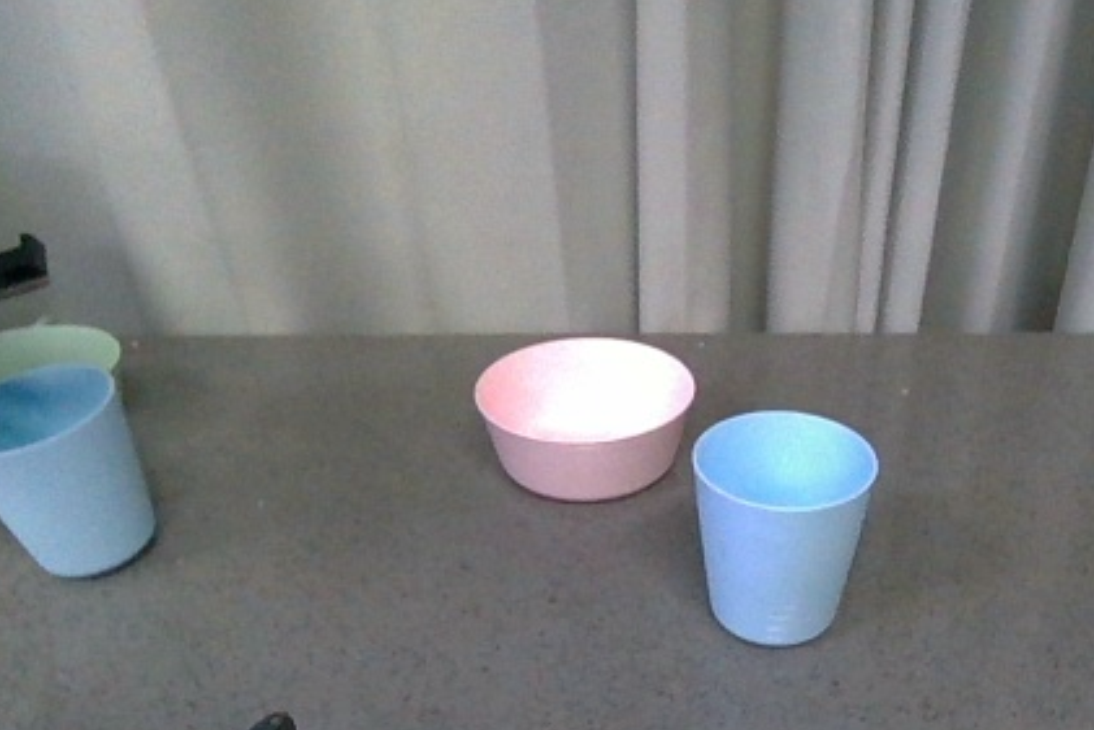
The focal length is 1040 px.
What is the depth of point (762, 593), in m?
0.44
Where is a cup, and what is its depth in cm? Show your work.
Position in the image: (783, 479)
Edge pixels: (786, 411), (786, 645)
Size in the image = 645 - 411 = 234 px
Real size ≈ 10.6 cm
Depth = focal length × real size / size in the image = 1040 × 10.6 / 234 = 47.1 cm
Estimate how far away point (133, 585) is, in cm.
50.5
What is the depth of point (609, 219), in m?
0.70
